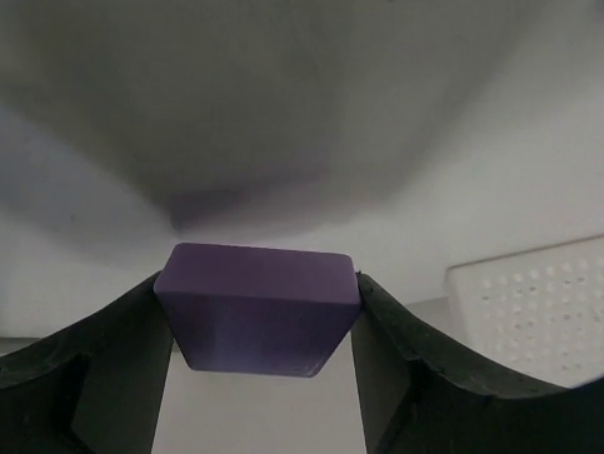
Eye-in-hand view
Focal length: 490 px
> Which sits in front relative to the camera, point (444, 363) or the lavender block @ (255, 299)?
point (444, 363)
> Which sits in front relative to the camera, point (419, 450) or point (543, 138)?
point (419, 450)
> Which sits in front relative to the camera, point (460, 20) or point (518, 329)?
point (460, 20)
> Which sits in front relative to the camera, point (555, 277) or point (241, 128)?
point (241, 128)
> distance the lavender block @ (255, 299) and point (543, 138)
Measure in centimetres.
8.0 cm
